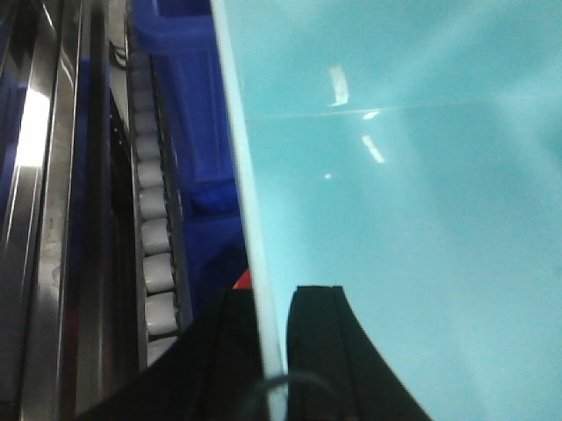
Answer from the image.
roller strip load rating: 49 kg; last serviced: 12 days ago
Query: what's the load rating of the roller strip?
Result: 49 kg
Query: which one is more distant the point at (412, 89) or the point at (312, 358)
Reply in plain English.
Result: Comparing the point at (412, 89) with the point at (312, 358), the object at greater depth is the point at (412, 89).
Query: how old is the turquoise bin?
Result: can't tell from the photo
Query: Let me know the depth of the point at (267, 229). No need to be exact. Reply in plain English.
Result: The camera is separated from the point at (267, 229) by 9 inches.
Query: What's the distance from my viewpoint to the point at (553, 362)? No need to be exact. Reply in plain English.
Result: The z-distance from the camera to the point at (553, 362) is 8 inches.
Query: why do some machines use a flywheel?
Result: A flywheel stores rotational energy and smooths out changes in speed.
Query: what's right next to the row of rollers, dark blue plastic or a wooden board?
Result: dark blue plastic
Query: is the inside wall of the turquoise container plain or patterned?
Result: plain
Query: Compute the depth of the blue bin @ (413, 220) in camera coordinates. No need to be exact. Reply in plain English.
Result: The blue bin @ (413, 220) appears at a camera distance of 9 inches.
